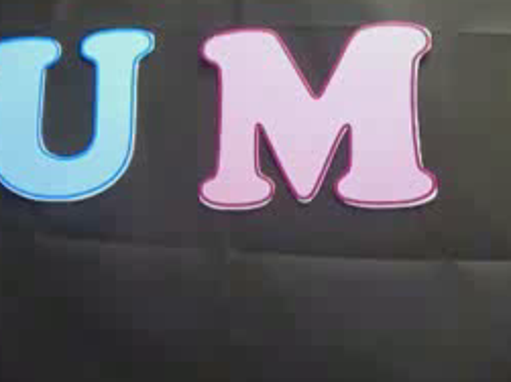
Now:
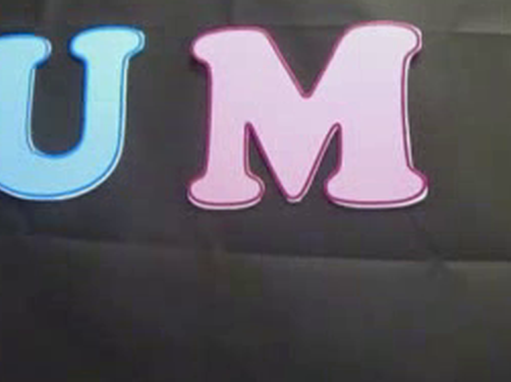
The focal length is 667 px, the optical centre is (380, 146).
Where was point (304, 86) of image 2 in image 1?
[314, 87]
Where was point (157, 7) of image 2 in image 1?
[167, 8]
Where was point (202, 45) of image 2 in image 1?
[212, 47]
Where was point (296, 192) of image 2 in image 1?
[306, 192]
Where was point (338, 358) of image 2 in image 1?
[349, 357]
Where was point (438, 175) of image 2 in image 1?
[448, 175]
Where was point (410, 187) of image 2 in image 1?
[419, 188]
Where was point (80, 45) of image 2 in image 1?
[90, 47]
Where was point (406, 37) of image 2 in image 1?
[415, 38]
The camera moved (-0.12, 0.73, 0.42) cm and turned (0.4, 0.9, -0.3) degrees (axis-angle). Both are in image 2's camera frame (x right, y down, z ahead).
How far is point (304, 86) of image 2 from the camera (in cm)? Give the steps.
Same point in image 1: (314, 87)
Lens distortion: too large to triangulate
Depth ≈ 94.9 cm
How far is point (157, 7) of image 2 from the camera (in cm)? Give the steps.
Same point in image 1: (167, 8)
Lens distortion: too large to triangulate
Depth ≈ 98.4 cm
